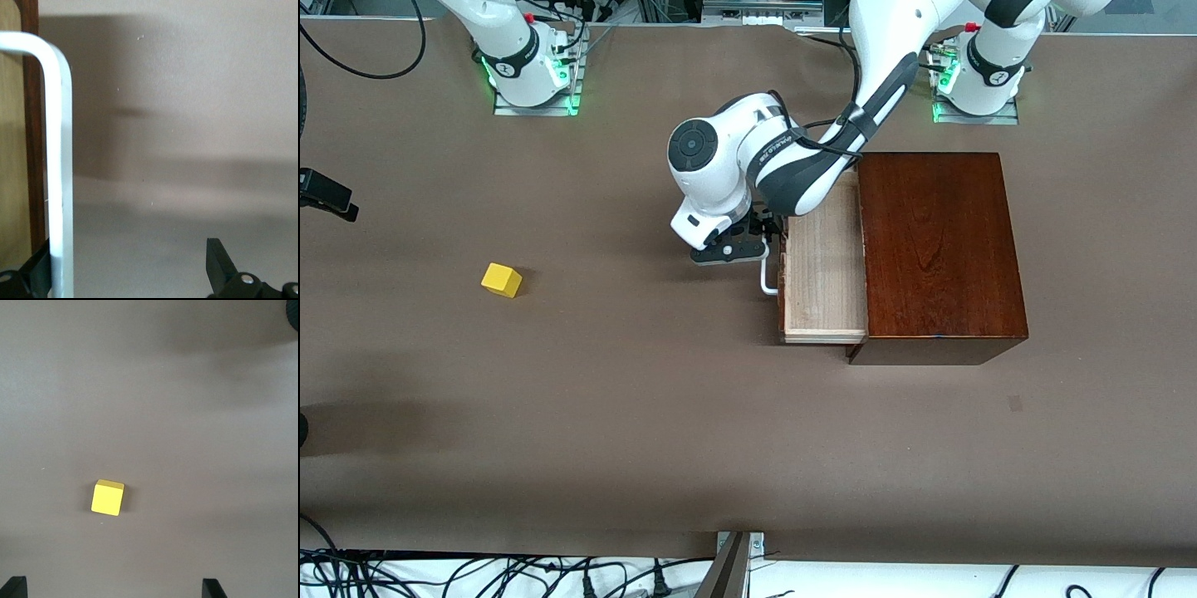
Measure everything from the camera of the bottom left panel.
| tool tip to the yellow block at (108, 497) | 363 millimetres |
